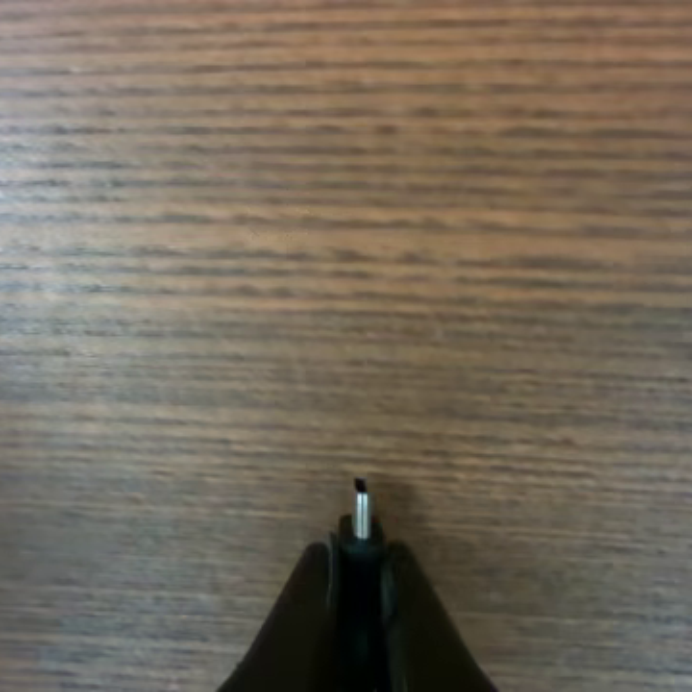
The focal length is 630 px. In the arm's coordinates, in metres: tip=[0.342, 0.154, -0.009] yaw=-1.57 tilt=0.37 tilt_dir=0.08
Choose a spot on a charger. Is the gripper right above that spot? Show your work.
Charger: at (358, 518)
Spot straight below the gripper: (360, 560)
Offset right in the picture ≈ 0.000 m
Offset up in the picture ≈ 0.009 m
Picture right, in the arm's axes = (cos(yaw), sin(yaw)) = (cos(-1.57), sin(-1.57)) = (0.001, -1.000)
Picture up, in the arm's axes = (-sin(yaw), cos(yaw)) = (1.000, 0.001)
Move = offset right × picture right + offset up × picture up = 0.000 × (0.001, -1.000) + 0.009 × (1.000, 0.001) = (0.009, 0.000) m
Goal = tip + move = (0.342, 0.154) + (0.009, 0.000) = (0.351, 0.154) m
Length of the move = √(0.009² + 0.000²) = 0.009 m
Lined up (within 0.02 m)? 0.009 < 0.02, so yes
